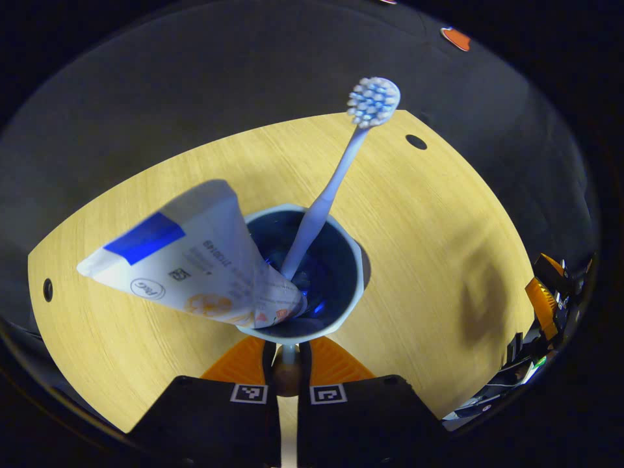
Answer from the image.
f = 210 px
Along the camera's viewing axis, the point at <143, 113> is 13.6cm out.
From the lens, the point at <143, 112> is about 13.5cm away.
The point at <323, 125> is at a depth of 31.8cm.
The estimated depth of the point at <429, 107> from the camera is 39.6cm.
